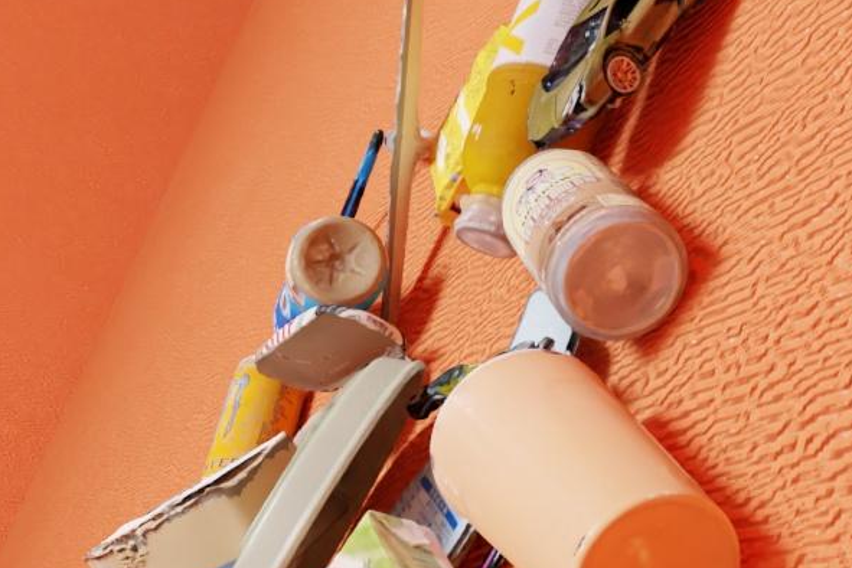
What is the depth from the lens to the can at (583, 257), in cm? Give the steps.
Opposite edges: (515, 169), (664, 319)
Physical size across the view: about 9.4 cm
Apparent size = sqrt((664 - 515)^2 + (319 - 169)^2) = 211 px
Focal length: about 1320 px
Distance from the camera = focal length * physical size / apparent size = 1320 * 9.4 / 211 = 58.8 cm
